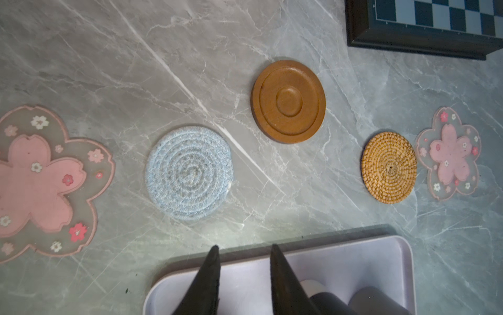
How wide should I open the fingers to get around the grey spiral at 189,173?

About 10.4cm.

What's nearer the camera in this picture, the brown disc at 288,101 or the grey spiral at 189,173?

I'd say the grey spiral.

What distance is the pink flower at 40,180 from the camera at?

Around 18.9cm.

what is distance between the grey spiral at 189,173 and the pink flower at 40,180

About 15.4cm.

